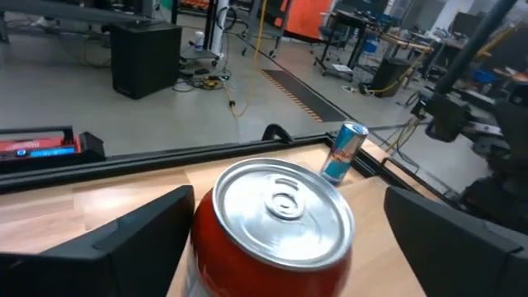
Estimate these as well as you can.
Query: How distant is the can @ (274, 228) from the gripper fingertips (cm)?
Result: ~2.3 centimeters
